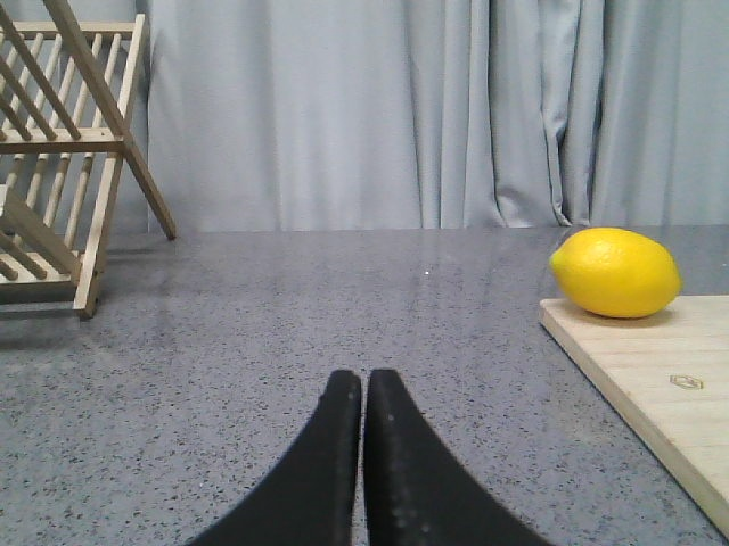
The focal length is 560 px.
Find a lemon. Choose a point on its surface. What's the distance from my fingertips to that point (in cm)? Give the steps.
Where the fingertips would meet: pixel (363, 410), depth ≈ 11.6 cm
Lemon: pixel (613, 272), depth ≈ 38.4 cm
Forward = object depth - fingertip depth = 38.4 - 11.6 = 26.8 cm
Right of the fingertips ≈ 16.9 cm
Down from the fingertips ≈ -1.8 cm
Distance = sqrt(forward^2 + right^2 + down^2) = sqrt(26.8^2 + 16.9^2 + (-1.8)^2) = 31.7 cm
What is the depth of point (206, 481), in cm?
27.3
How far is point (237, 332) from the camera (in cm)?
44.5
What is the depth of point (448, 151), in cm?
74.8
